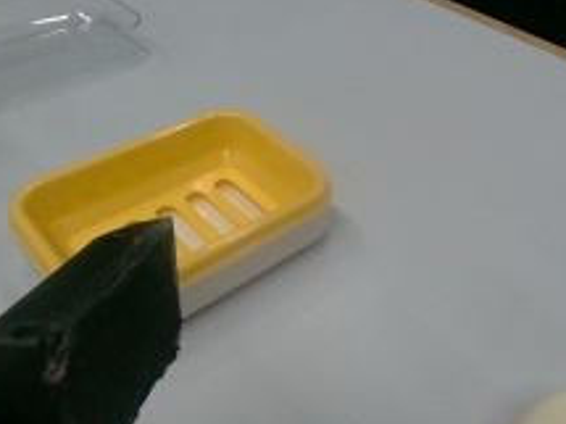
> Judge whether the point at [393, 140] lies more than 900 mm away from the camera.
no
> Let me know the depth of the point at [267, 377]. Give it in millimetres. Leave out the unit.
240
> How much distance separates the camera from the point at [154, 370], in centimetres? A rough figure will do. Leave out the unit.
8
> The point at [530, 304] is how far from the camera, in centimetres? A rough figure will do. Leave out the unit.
27
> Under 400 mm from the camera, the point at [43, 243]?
yes
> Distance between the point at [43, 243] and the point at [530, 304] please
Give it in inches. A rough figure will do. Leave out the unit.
9
